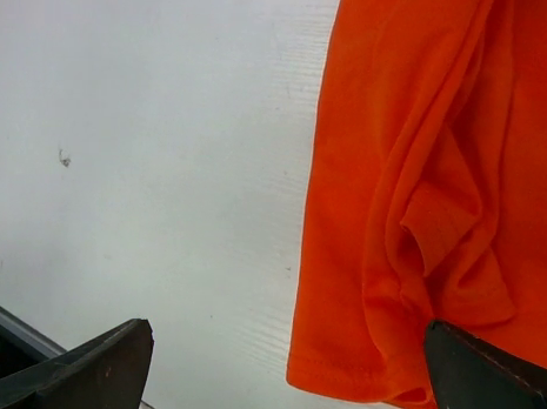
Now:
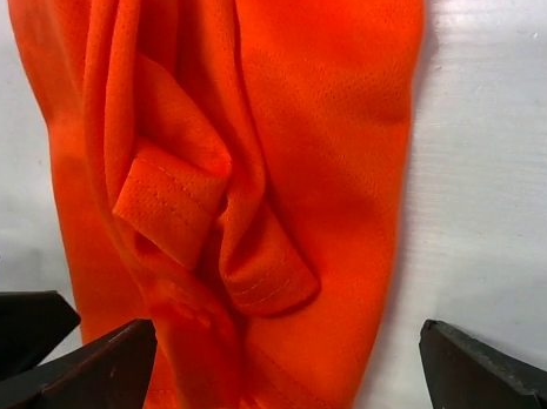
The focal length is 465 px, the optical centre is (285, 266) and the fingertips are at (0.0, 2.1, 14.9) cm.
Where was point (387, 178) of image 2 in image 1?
out of view
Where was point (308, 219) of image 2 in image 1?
[522, 262]
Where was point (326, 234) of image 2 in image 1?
[534, 276]
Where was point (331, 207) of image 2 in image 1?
[545, 257]
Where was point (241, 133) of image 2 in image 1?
[491, 190]
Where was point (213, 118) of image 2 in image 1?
[472, 174]
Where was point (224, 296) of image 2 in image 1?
[435, 305]
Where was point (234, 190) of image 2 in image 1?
[479, 229]
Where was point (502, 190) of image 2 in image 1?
out of view
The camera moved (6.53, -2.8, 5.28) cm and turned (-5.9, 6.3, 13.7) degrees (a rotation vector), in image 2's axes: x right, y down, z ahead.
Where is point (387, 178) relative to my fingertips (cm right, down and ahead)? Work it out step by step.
Match in image 1: out of view, so can't triangulate
Depth ≈ 13.9 cm
Right of the camera = (x − centre x) × depth ÷ focal length = (387 − 285) × 13.9 ÷ 465 = 3.0 cm
Down from the camera = (y − centre y) × depth ÷ focal length = (178 − 266) × 13.9 ÷ 465 = -2.6 cm
Offset = (right, down, depth) − fingertips = (3.0, -2.6, 13.9) − (0.0, 2.1, 14.9) = (3.0, -4.7, -1.0) cm
Is that point where the fingertips would close? no
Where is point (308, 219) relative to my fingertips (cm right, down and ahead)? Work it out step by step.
Match in image 1: (522, 262)
Lens distortion: small
Without the rotation = (522, 262) rotated by (5.9, -6.3, -13.7) degrees = (451, 167)
Parallax in x = 451 − 308 = 143 px
Pixels from centre = 451 − 285 = 166 px
Depth = (focal length × move right − pixels from centre × move ahead) ÷ parallax = (465 × 6.53 − 166 × 5.28) ÷ 143 = (3036.45 − 876.48) ÷ 143 = 2159.97 ÷ 143 = 15.1 cm
Right of the camera = (x − centre x) × depth ÷ focal length = (308 − 285) × 15.1 ÷ 465 = 0.7 cm
Down from the camera = (y − centre y) × depth ÷ focal length = (219 − 266) × 15.1 ÷ 465 = -1.5 cm
Offset = (right, down, depth) − fingertips = (0.7, -1.5, 15.1) − (0.0, 2.1, 14.9) = (0.7, -3.6, 0.2) cm
Is that point where the fingertips would close? no
